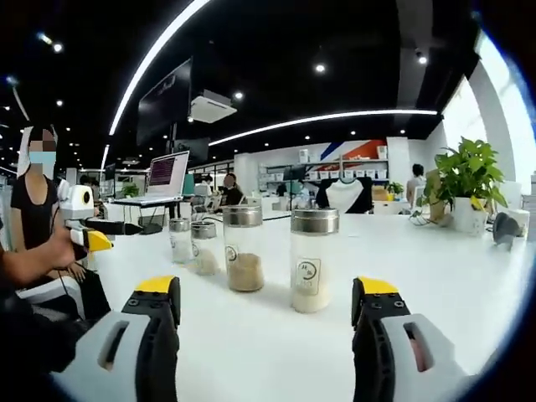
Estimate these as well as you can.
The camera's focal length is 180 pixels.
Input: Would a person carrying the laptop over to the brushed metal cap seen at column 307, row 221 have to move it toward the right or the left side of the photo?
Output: right
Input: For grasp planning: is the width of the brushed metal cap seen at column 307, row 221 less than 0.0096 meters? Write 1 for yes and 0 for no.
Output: 0
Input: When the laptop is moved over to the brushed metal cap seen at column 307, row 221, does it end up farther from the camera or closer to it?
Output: closer
